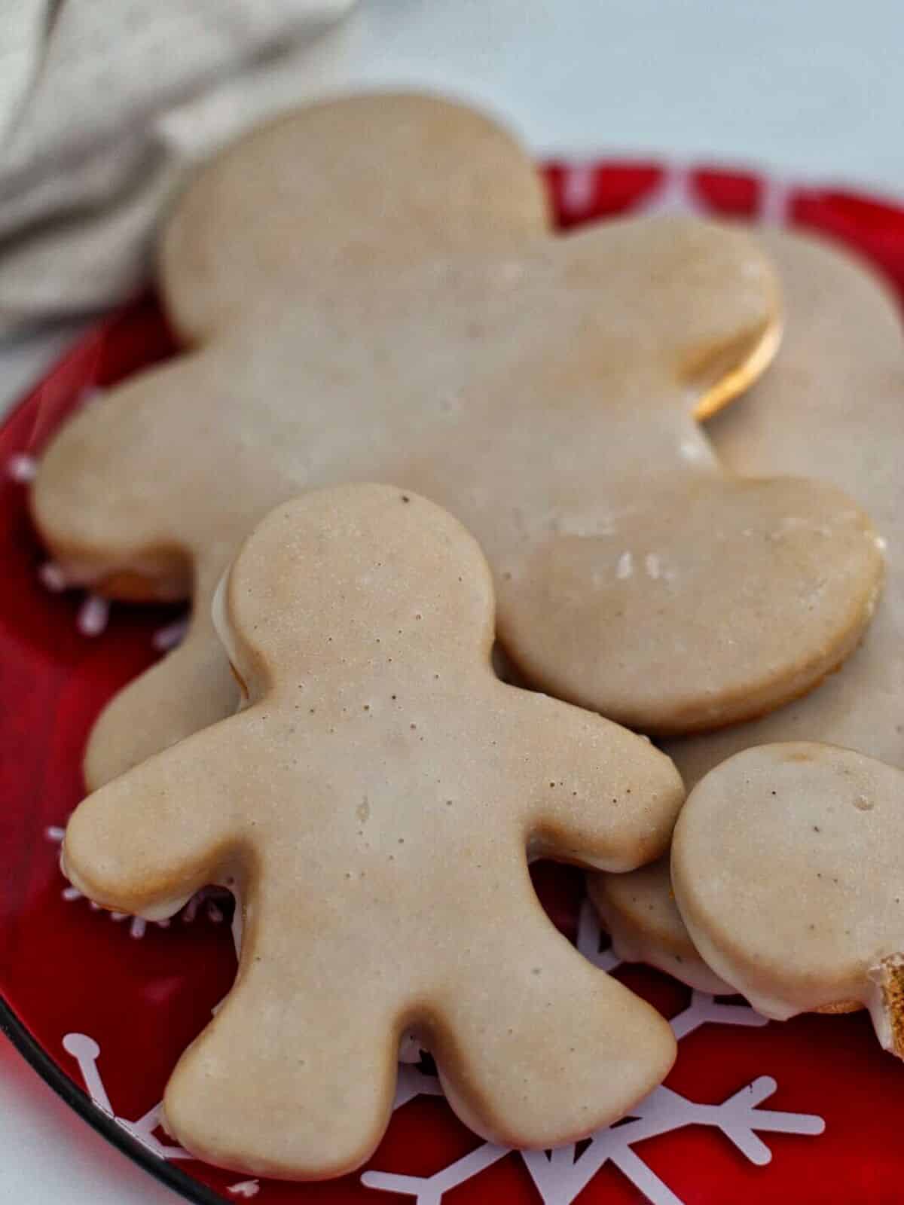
> Tell me how far into the scene the glazed cookie at (467, 429) sits, measured from the camera.
30.5 centimetres
> Estimate the distance between the camera and pixel (598, 456).
29.9 centimetres
> How far is pixel (673, 519) from where the picture was taken?
29.2 centimetres
